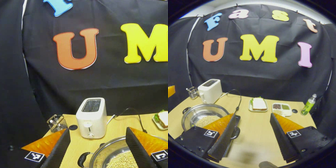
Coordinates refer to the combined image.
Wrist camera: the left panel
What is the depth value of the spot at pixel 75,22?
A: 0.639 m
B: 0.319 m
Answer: A
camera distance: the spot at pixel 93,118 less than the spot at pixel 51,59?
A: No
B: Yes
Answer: B
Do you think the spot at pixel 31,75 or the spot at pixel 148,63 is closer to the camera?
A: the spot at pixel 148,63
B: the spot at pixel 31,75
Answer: A
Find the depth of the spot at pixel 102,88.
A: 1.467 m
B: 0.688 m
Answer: B
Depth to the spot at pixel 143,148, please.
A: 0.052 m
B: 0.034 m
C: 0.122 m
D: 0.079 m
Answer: D
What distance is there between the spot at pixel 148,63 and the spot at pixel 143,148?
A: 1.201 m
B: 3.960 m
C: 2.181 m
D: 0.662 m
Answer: D
